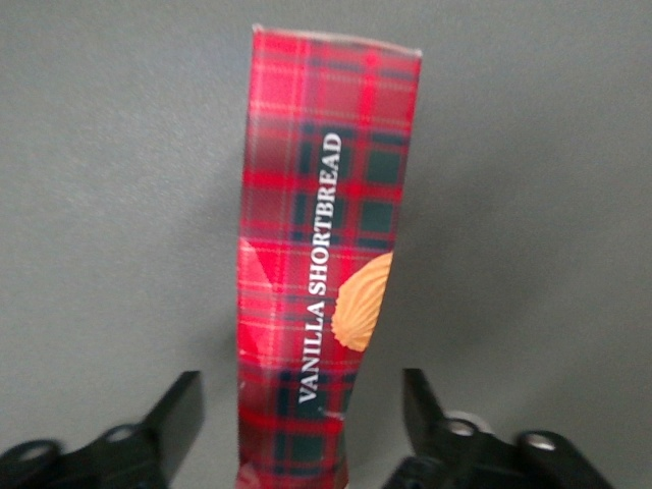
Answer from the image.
### Tell me how to nudge the arm so it's aiming right at the box at x=321, y=266.
Right 1.0cm and up 5.7cm

